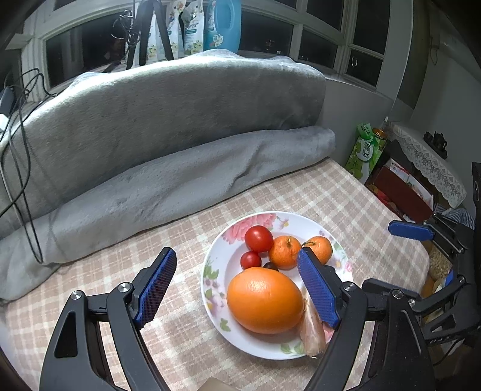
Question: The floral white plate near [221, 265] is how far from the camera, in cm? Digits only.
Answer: 19.4

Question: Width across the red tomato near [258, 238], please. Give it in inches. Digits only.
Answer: 1.3

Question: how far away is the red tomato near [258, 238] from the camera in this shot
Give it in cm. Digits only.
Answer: 20.2

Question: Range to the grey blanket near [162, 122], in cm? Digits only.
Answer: 21.1

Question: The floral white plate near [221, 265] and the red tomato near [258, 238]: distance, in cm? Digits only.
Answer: 5.1

